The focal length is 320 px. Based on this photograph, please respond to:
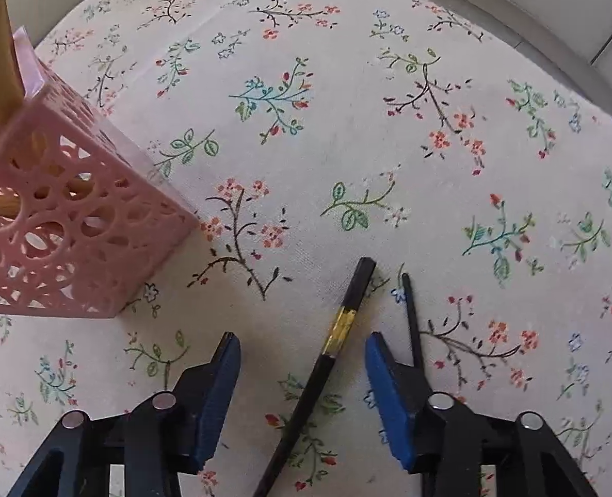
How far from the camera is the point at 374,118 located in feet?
0.464

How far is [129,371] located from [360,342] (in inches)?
4.24

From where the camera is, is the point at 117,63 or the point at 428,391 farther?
the point at 117,63

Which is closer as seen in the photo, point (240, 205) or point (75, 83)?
point (240, 205)

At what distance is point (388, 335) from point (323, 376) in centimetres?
3.0

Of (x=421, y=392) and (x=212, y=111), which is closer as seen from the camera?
(x=421, y=392)

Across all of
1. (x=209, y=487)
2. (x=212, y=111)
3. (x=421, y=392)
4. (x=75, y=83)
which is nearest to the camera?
(x=421, y=392)

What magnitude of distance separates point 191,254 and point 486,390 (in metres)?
0.143

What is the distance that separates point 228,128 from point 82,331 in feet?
0.427

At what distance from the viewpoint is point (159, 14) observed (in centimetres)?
18.5

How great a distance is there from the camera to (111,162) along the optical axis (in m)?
0.076

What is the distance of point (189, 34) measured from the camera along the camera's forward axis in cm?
17.2

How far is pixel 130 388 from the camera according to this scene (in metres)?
0.125

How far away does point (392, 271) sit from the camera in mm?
125

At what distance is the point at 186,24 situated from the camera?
176 millimetres

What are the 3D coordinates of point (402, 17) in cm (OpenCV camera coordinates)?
(6.1, -14.9, 15.8)

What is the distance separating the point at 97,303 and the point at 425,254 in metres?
0.141

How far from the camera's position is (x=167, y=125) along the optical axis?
0.502ft

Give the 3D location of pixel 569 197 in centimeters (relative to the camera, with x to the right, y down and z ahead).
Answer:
(13.9, -2.9, 12.3)

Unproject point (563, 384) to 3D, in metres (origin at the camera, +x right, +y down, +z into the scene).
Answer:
(0.124, 0.063, 0.105)

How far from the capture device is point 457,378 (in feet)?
0.370

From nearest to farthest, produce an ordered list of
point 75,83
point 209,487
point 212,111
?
1. point 209,487
2. point 212,111
3. point 75,83
